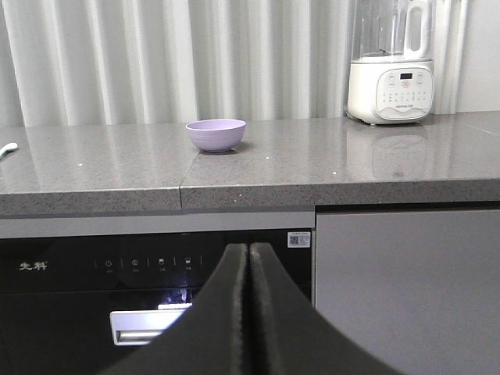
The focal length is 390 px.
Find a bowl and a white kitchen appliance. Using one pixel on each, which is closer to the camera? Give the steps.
Bowl: pixel (216, 136), depth ≈ 80.0 cm
White kitchen appliance: pixel (391, 78), depth ≈ 98.4 cm
Comparison: 80.0 < 98.4
Closer to the camera: bowl
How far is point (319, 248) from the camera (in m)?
0.671
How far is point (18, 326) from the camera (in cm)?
73.7
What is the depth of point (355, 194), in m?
0.630
